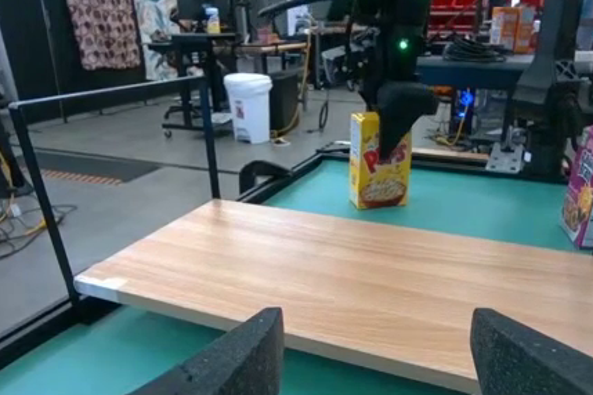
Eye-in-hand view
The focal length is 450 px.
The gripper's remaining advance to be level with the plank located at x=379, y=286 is 22cm.
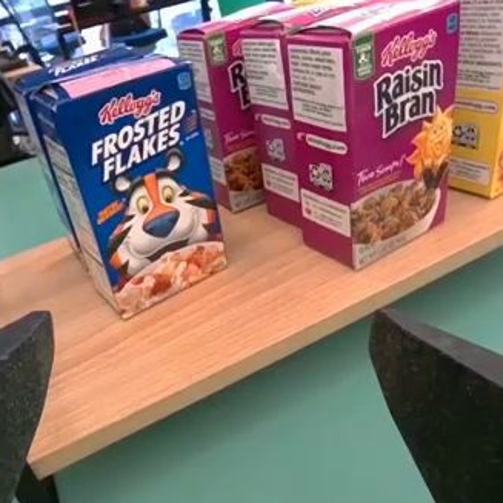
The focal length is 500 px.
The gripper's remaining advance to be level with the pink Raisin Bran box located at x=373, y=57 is 14cm.
